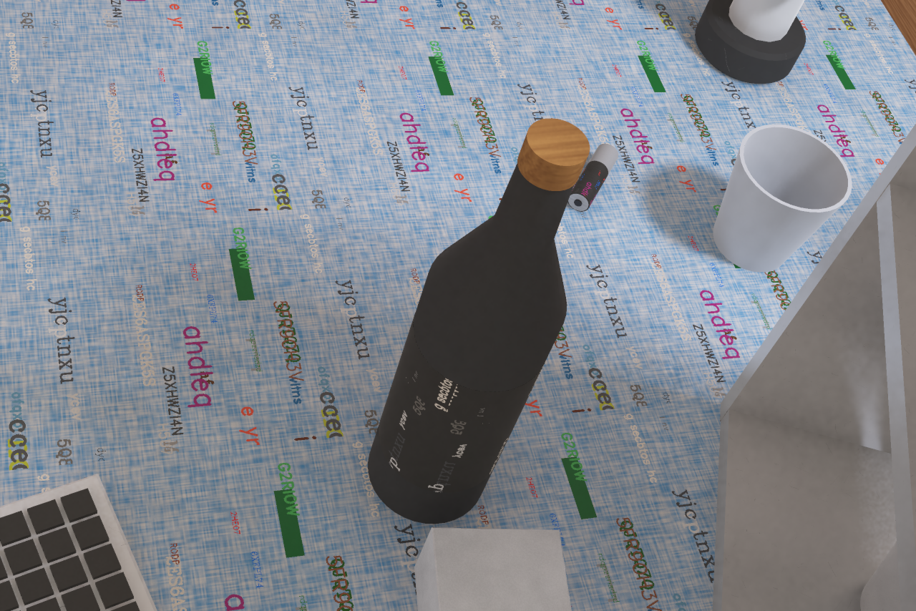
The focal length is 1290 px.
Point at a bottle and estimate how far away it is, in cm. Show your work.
Pixel: (479, 340)
Edges: (420, 298), (554, 342)
Size in the image = √((554 − 420)² + (342 − 298)²) = 141 px
Physical size ≈ 7.4 cm
Depth = focal length × physical size ÷ size in the image = 1290 × 7.4 ÷ 141 = 67.7 cm
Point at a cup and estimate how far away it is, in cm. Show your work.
Pixel: (791, 178)
Edges: (717, 246), (823, 140)
Size in the image = √((823 − 717)² + (246 − 140)²) = 150 px
Physical size ≈ 11.1 cm
Depth = focal length × physical size ÷ size in the image = 1290 × 11.1 ÷ 150 = 95.5 cm
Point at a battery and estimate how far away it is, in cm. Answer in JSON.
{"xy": [592, 177], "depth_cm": 99.1}
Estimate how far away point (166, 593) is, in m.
0.73
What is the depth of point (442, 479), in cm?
75.6
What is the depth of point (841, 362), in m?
0.83
